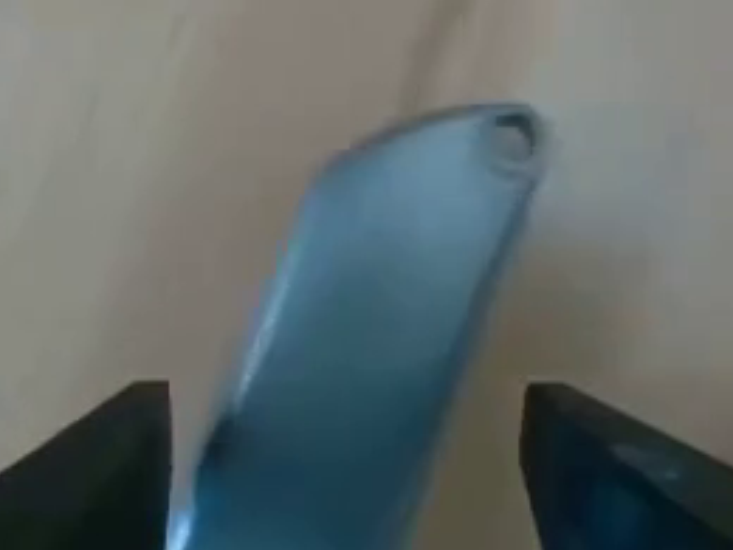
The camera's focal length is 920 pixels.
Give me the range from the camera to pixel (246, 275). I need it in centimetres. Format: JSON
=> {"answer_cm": 12.2}
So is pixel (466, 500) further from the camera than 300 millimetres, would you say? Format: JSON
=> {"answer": false}
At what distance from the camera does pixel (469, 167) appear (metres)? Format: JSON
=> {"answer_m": 0.098}
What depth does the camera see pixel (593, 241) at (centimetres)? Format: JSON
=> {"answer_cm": 12.3}
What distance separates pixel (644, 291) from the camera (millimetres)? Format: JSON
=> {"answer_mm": 123}
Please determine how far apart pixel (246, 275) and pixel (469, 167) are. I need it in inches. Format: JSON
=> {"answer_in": 1.5}
